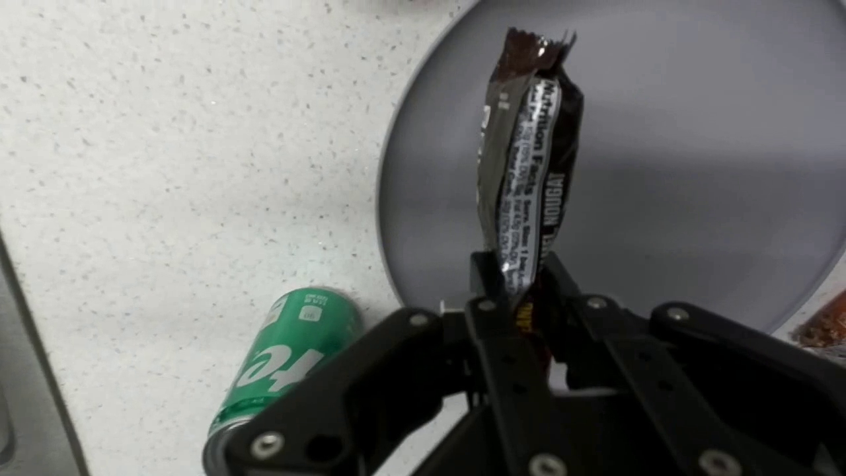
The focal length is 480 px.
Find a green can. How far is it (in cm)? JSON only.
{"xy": [312, 328], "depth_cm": 24.6}
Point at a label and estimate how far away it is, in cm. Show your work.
Pixel: (533, 197)
Edges: (513, 296), (554, 81)
Apparent span = √((554 − 513)² + (296 − 81)²) = 219 px
Physical span ≈ 6.4 cm
Depth = focal length × physical span / apparent span = 480 × 6.4 / 219 = 14.0 cm
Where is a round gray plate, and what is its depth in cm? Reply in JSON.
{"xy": [706, 217], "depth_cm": 27.5}
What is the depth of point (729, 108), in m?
0.250
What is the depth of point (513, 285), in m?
0.148
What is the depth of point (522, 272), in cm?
14.6
